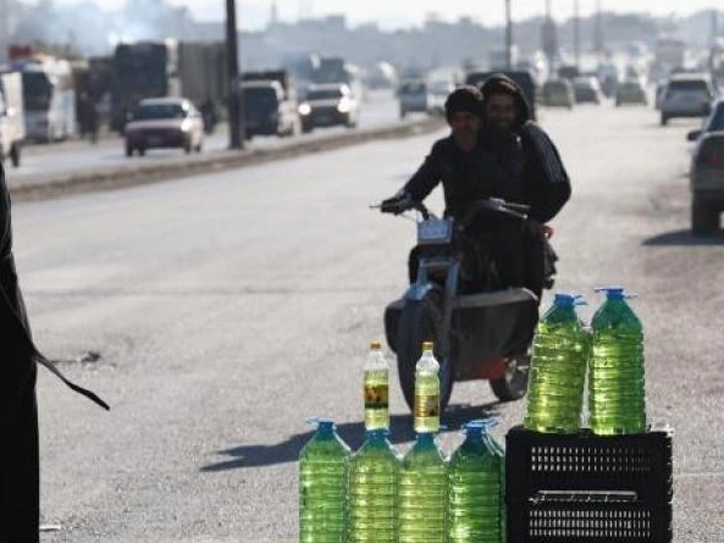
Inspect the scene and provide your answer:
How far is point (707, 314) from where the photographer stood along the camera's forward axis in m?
20.0

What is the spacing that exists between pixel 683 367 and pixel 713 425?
2.80 m

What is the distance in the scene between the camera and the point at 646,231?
101 feet

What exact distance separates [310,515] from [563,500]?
870mm

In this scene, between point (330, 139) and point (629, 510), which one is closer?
point (629, 510)

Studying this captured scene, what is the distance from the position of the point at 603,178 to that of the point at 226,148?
28016 mm

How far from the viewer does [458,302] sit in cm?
1320

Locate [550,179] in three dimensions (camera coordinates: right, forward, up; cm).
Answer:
(95, 1344, 46)

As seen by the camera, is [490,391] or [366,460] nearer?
[366,460]

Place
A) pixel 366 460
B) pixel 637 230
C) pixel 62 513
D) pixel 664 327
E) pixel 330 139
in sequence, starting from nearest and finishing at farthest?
pixel 366 460 → pixel 62 513 → pixel 664 327 → pixel 637 230 → pixel 330 139

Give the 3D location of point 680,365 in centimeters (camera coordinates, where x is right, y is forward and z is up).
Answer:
(193, 1620, -57)

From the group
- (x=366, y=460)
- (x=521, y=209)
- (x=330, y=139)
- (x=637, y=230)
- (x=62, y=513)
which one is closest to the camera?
(x=366, y=460)

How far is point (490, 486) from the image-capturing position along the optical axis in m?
8.97

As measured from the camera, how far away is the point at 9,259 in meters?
7.86

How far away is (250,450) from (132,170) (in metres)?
40.3

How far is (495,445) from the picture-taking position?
912 cm

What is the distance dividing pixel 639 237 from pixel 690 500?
62.7ft

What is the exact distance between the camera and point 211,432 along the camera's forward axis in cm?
1318

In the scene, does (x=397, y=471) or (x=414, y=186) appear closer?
(x=397, y=471)

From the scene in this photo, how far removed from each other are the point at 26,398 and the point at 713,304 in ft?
44.7

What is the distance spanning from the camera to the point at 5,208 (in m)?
7.91

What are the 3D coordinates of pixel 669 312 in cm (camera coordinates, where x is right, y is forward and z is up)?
(231, 2005, -31)

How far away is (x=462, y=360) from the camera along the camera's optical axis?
13.2 meters
